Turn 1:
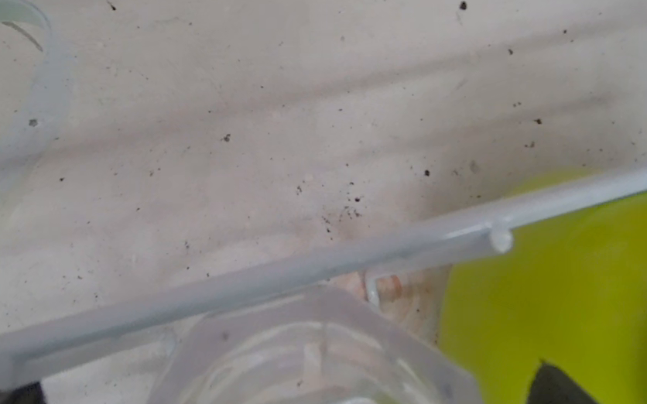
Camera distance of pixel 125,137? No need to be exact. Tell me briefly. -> Somewhere near 19 centimetres.
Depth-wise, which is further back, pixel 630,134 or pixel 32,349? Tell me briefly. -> Looks like pixel 630,134.
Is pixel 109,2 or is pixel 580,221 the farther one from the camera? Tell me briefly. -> My answer is pixel 109,2.
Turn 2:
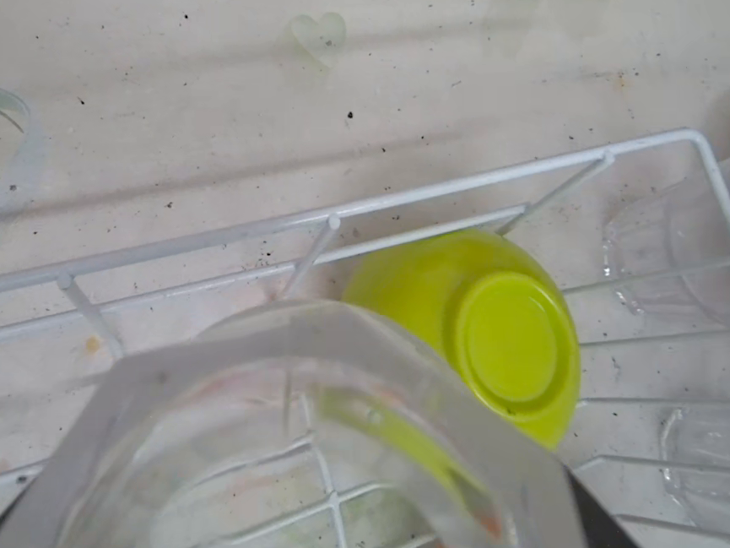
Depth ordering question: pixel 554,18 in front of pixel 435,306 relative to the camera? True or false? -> false
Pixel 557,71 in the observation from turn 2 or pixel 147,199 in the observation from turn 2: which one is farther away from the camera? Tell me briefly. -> My answer is pixel 557,71 in the observation from turn 2.
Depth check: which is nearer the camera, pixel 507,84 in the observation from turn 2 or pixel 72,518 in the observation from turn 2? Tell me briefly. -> Pixel 72,518 in the observation from turn 2 is nearer the lens.
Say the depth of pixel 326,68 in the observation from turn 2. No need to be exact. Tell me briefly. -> 31 centimetres, roughly.
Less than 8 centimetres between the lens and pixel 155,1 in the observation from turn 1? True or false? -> false
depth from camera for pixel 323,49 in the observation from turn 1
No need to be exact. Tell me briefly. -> Roughly 20 centimetres.
